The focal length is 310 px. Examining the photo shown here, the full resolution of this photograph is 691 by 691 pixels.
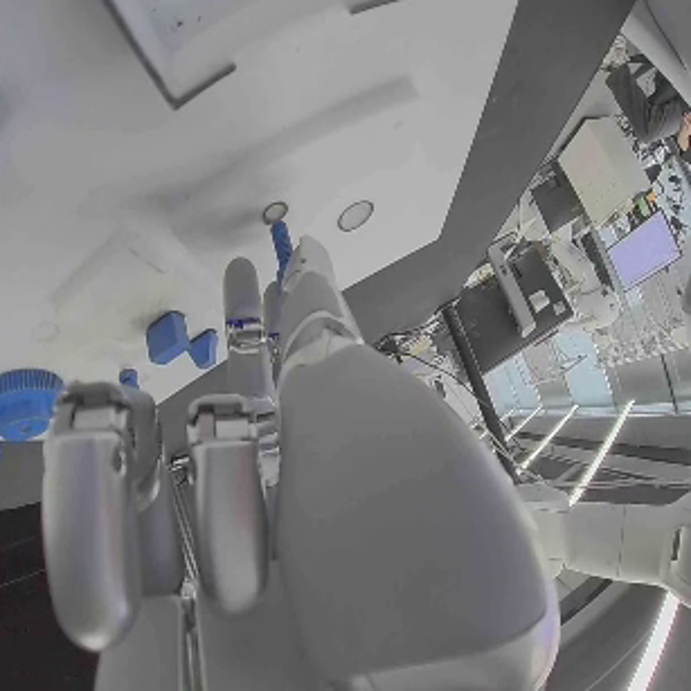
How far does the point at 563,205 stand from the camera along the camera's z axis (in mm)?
2117

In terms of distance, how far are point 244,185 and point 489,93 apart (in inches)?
5.36

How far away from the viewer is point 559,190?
2.141 meters

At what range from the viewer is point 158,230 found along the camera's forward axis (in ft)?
0.376

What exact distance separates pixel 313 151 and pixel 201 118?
1.93 inches

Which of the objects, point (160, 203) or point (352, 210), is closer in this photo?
point (160, 203)

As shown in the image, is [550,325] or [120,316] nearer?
[120,316]

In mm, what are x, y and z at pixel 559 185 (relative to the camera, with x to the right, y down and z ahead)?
(1860, -1151, 2144)

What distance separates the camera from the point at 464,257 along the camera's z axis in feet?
1.249

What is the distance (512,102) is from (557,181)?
2868mm

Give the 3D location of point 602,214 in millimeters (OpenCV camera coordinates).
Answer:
(1987, -847, 1786)

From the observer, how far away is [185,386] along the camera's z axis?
0.292m

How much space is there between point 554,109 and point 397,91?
145 millimetres

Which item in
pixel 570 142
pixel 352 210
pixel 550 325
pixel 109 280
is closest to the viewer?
pixel 109 280

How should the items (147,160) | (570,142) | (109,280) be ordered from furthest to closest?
(570,142) → (109,280) → (147,160)

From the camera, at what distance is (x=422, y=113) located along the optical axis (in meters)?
0.127

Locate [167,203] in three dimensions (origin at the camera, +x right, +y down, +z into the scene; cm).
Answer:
(-7.2, -4.7, 10.7)

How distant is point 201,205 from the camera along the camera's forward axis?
0.383 feet

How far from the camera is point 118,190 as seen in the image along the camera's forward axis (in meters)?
0.088

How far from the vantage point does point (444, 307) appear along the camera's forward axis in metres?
0.606

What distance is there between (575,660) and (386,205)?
3.649 m

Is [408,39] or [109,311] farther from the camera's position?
[109,311]

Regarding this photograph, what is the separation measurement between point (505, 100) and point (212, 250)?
17.9 centimetres
